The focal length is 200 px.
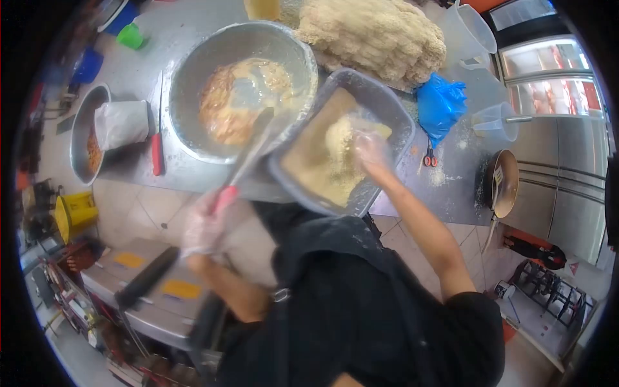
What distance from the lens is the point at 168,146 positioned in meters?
0.424

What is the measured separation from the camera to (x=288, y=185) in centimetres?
44.6

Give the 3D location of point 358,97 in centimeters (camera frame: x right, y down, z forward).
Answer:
(10.7, -28.7, 48.8)

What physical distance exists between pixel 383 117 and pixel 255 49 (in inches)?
16.54

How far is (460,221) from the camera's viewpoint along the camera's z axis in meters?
0.640

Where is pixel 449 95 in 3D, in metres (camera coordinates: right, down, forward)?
(0.359, -0.294, 0.403)

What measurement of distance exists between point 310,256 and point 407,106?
21.94 inches

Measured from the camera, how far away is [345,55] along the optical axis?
37.7 cm

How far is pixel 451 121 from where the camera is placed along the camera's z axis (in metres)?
0.490

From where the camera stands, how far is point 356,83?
43.3 cm

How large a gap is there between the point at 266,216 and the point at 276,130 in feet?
1.034

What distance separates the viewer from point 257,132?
37.6 cm

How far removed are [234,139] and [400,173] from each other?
0.496 metres

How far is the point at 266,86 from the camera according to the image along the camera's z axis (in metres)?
0.474

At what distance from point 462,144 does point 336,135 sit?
1.829 feet

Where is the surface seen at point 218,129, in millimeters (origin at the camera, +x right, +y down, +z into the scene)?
(-275, -193, 463)

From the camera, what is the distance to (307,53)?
1.165 feet

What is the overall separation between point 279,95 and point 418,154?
18.35 inches
